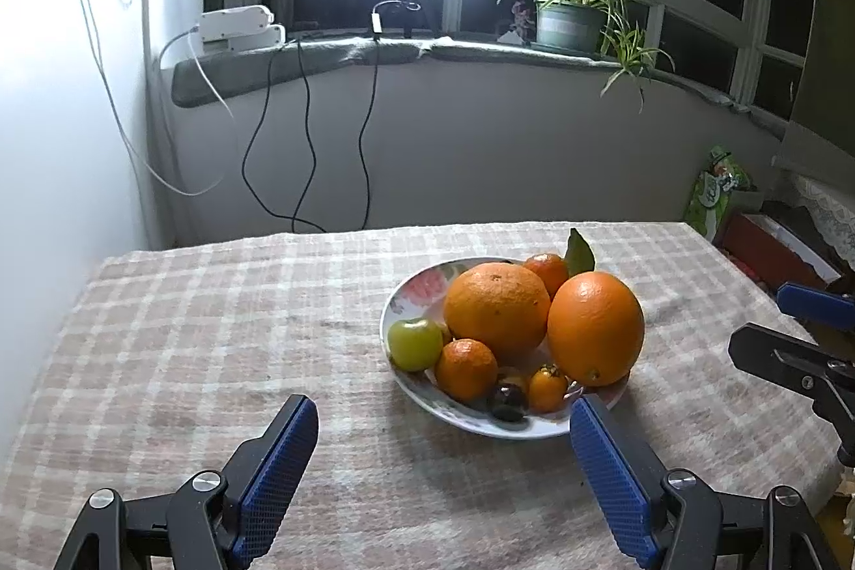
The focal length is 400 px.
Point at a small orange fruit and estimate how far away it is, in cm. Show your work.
Pixel: (468, 370)
Endpoints: (453, 398), (480, 342)
Apparent size = √((480 - 453)² + (398 - 342)²) = 62 px
Actual size ≈ 3.7 cm
Distance from the camera = focal length · actual size / apparent size = 400 · 3.7 / 62 = 23.9 cm
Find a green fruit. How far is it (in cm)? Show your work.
Pixel: (413, 343)
Endpoints: (388, 348), (444, 342)
Apparent size = √((444 - 388)² + (348 - 342)²) = 56 px
Actual size ≈ 3.3 cm
Distance from the camera = focal length · actual size / apparent size = 400 · 3.3 / 56 = 23.6 cm
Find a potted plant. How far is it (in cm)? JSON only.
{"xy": [573, 17], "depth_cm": 60.0}
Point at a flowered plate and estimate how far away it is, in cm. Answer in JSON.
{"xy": [420, 296], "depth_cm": 30.6}
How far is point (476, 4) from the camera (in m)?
1.110
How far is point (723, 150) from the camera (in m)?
0.773
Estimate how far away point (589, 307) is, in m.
0.223
